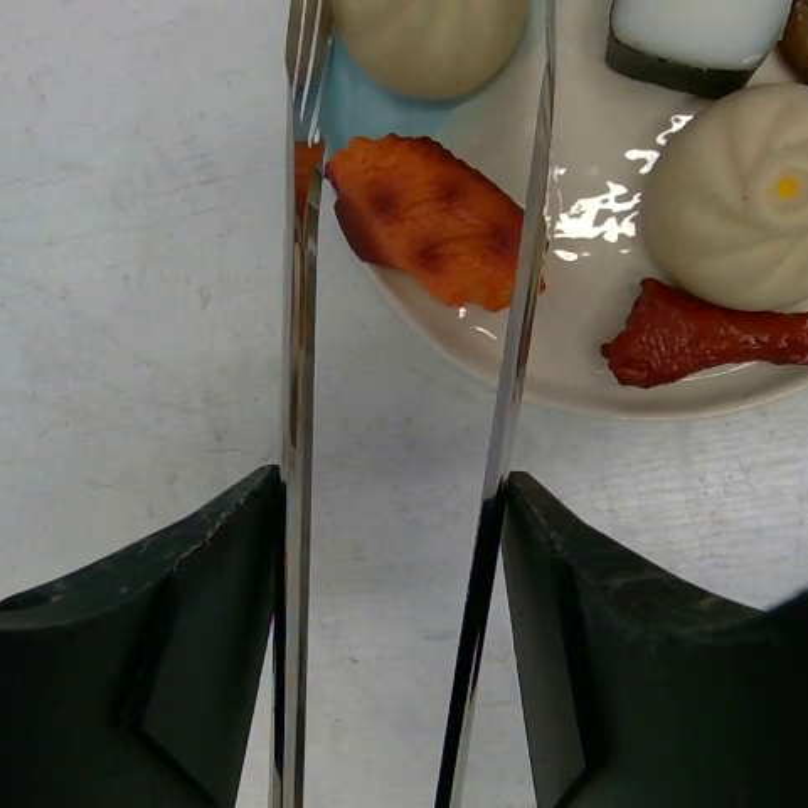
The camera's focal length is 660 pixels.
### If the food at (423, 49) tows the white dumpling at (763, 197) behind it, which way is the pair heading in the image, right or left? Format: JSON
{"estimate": "left"}

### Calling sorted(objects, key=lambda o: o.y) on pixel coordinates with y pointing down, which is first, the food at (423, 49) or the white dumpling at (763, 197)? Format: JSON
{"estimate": "the food"}

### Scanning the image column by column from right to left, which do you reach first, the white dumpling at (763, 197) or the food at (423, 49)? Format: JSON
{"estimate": "the white dumpling"}

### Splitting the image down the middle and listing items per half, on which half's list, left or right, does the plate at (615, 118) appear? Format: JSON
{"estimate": "right"}

